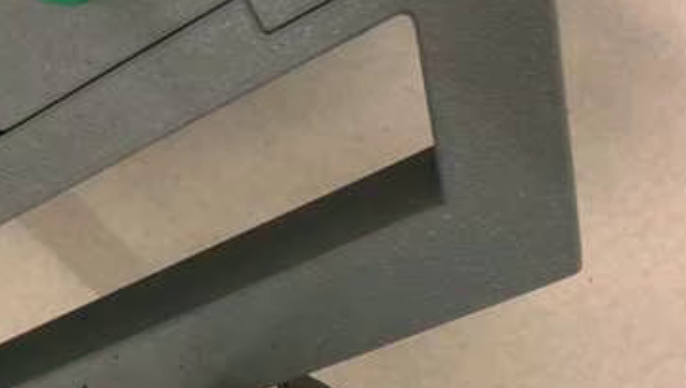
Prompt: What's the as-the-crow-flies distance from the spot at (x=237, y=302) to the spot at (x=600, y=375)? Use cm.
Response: 13.1 centimetres

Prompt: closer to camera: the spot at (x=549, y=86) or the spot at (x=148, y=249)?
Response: the spot at (x=549, y=86)

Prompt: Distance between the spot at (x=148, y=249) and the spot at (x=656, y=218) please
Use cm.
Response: 12.2 centimetres

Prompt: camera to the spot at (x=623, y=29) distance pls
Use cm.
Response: 18.5 centimetres

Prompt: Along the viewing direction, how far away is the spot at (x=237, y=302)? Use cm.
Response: 10.7 centimetres

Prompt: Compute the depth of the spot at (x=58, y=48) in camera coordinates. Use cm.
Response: 9.8 centimetres

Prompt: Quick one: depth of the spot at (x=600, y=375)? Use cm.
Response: 20.8 centimetres

